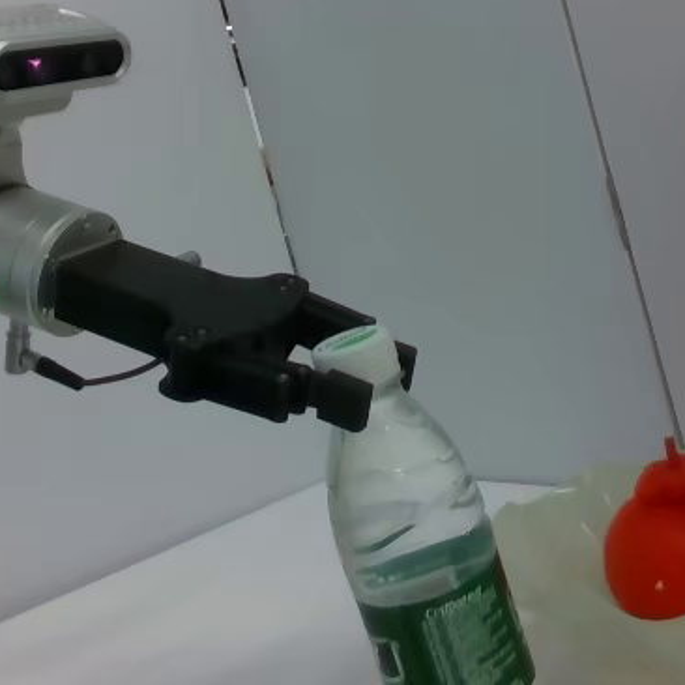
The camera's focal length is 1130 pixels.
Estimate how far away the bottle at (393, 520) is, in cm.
46.1
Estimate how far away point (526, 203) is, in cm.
78.2
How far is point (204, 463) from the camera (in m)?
0.986
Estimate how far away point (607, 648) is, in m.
0.498
